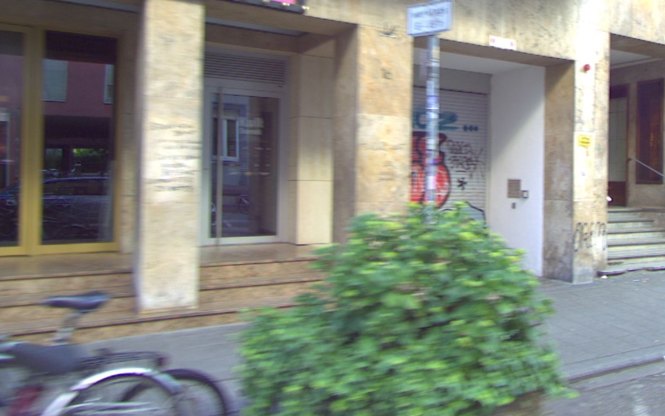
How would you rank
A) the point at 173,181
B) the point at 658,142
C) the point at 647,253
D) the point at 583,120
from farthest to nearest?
the point at 658,142 > the point at 647,253 > the point at 583,120 > the point at 173,181

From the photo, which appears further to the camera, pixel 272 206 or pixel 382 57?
pixel 272 206

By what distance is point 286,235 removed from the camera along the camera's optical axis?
8025 millimetres

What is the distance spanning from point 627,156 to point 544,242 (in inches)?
153

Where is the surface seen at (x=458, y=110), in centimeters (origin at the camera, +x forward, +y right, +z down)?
(888, 199, -148)

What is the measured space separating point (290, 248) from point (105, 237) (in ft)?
7.88

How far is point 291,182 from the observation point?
7867 millimetres

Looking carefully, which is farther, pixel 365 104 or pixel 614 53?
pixel 614 53

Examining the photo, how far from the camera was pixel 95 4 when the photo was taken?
6.62 m

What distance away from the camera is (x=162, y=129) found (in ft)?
17.7

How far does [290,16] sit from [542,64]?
3.92 m

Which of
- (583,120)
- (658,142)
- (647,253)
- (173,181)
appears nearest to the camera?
(173,181)

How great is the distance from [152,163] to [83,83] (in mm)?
4497

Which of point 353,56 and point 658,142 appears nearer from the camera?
point 353,56

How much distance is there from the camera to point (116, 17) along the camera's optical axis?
265 inches

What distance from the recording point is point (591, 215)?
317 inches

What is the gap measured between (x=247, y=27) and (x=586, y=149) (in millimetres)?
4842

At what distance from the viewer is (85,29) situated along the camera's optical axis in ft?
22.6

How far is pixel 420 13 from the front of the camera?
13.9ft

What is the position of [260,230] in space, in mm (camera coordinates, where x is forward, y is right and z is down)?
(7961, -950, 289)

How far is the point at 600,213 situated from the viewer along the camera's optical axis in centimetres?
804

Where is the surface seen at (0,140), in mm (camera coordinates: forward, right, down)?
(6679, -3575, -720)

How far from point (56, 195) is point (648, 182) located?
985 cm
